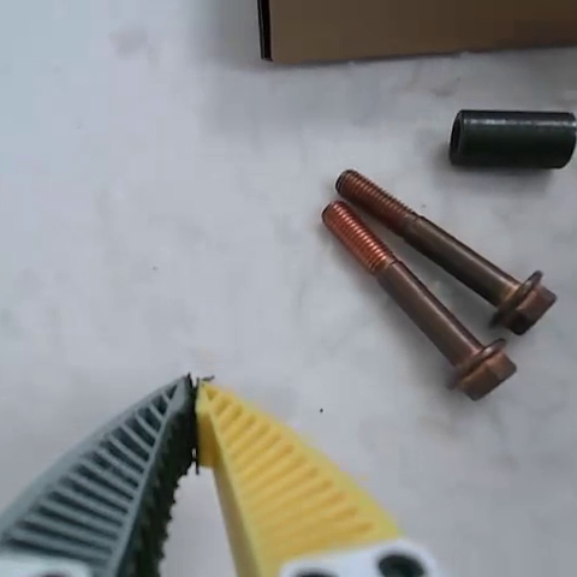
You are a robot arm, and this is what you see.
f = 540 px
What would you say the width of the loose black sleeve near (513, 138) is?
about 18 millimetres
